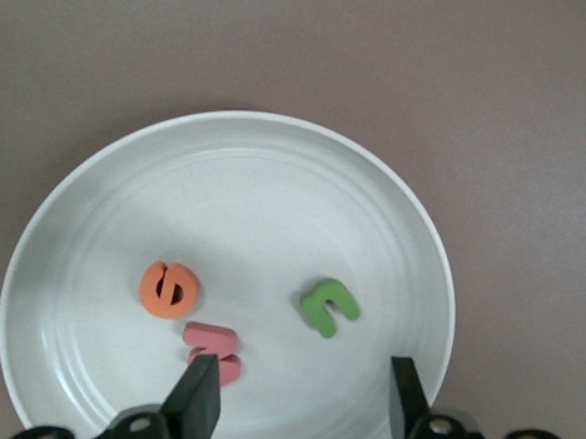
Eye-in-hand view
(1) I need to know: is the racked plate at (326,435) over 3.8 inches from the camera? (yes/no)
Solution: I don't see a racked plate.
(2) Camera-to-spot at (435,6) range (inches)? Reply in plain English.
Solution: Looks like 8.8 inches.
(3) Please report the distance between the lens and the beige plate at (348,186). Answer in inches. Reply in plain English.
Solution: Looks like 8.9 inches.
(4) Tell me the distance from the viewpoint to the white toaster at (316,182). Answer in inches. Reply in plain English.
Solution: I can't find the white toaster in this picture.
